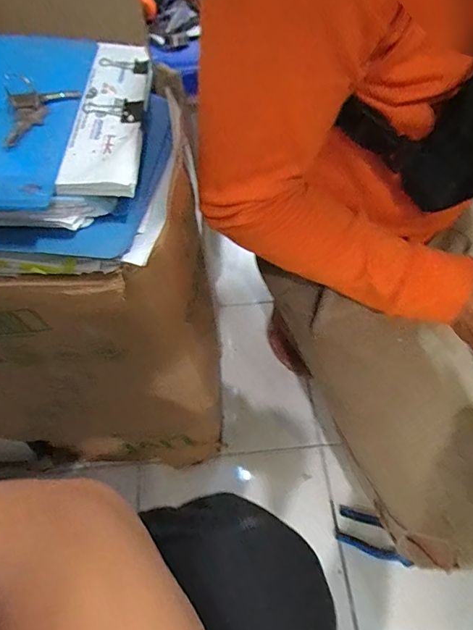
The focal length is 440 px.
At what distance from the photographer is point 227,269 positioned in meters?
0.922

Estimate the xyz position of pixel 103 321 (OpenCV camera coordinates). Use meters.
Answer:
(-0.117, 0.006, 0.394)

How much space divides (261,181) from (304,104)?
0.075 metres

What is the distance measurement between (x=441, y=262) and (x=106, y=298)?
0.298 m

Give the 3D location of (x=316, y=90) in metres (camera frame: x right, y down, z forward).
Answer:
(0.061, -0.170, 0.338)

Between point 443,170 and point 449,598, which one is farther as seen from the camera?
point 449,598

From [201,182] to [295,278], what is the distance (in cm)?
16.9

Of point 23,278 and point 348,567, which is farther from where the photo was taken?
point 348,567

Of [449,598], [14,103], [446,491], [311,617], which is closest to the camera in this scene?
[311,617]

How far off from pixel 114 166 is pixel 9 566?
0.277 meters

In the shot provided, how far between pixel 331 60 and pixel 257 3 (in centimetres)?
6.9

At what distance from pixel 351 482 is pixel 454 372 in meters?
0.312

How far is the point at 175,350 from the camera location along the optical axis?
46.6cm

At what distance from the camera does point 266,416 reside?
2.495ft

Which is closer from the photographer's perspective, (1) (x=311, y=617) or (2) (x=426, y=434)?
(1) (x=311, y=617)

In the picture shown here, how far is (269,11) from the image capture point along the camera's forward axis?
0.294 metres

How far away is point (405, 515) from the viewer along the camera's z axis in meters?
0.489

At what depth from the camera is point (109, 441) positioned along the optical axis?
24.43 inches

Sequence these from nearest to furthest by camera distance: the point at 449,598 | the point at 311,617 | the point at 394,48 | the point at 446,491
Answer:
the point at 311,617, the point at 394,48, the point at 446,491, the point at 449,598

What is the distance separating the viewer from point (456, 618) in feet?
1.927

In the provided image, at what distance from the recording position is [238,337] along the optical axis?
92.2 cm

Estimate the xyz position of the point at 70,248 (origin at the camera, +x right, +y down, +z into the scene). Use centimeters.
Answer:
(-12.7, -5.0, 34.2)

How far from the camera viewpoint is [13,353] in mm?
439
